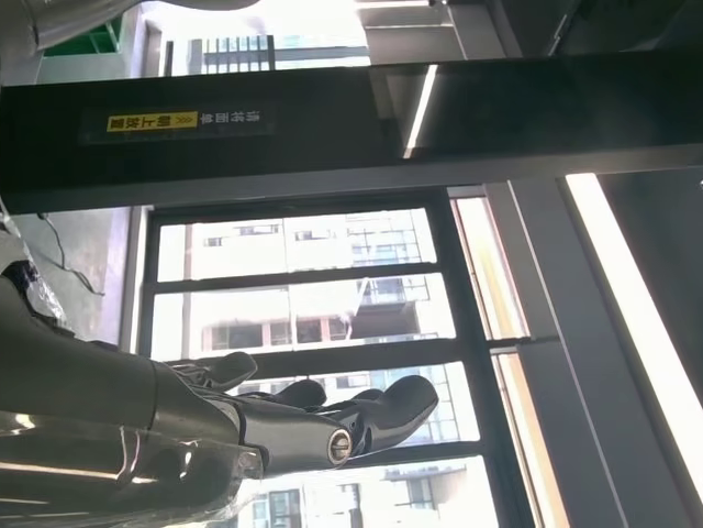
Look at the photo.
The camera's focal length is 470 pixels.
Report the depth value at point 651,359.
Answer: It's about 210.1 cm away.
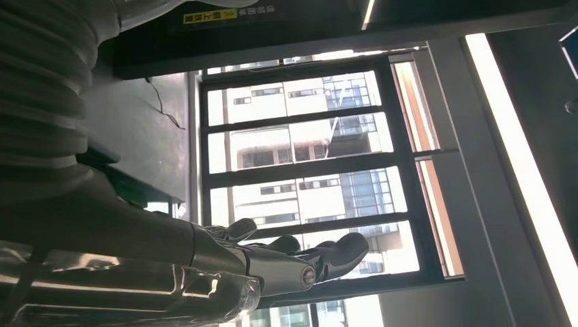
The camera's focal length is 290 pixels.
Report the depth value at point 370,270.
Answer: It's about 300.6 cm away.
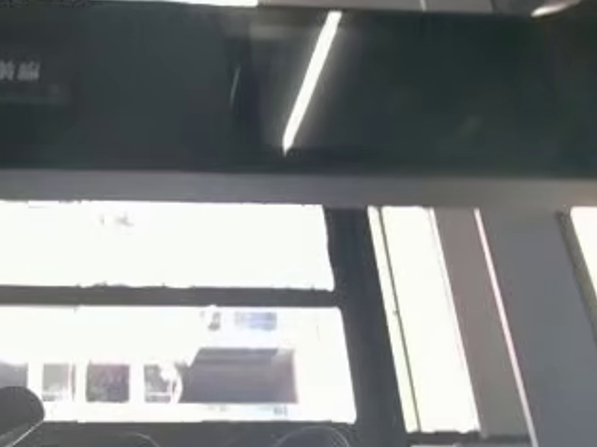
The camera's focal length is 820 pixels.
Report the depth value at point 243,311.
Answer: It's about 354.1 cm away.
